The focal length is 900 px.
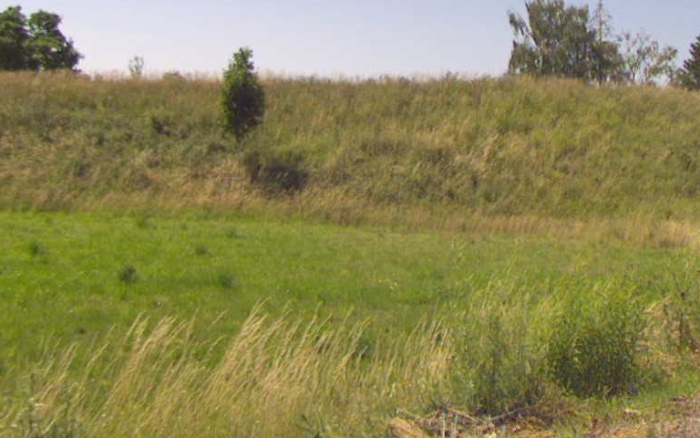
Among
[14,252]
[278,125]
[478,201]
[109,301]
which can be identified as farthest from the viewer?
[278,125]

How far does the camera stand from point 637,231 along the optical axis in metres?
36.3

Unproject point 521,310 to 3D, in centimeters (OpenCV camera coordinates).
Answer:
(335, 170, 1760)

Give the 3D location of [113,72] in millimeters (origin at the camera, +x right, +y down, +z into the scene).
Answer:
(-12192, -7333, 47096)

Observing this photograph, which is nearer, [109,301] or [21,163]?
[109,301]

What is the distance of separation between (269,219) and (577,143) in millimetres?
15894

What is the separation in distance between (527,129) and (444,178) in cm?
630

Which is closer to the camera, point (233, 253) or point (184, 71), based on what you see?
point (233, 253)

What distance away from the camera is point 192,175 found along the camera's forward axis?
4043 cm

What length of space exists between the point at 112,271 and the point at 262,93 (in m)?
20.7

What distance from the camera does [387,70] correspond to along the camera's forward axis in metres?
47.6

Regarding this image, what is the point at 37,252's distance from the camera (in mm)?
24344

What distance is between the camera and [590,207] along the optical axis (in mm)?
39487

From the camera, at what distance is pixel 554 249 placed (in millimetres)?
30549

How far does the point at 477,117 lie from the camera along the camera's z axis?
43.9m

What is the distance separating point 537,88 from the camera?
154 feet

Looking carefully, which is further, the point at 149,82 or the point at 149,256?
the point at 149,82

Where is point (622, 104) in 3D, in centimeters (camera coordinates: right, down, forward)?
(1454, -586, 4722)

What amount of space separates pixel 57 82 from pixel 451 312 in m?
34.1

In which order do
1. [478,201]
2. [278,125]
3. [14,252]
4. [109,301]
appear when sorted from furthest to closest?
[278,125]
[478,201]
[14,252]
[109,301]

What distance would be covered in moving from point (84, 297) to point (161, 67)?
30403mm

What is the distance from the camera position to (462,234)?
119 ft

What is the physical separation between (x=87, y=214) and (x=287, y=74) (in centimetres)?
1418
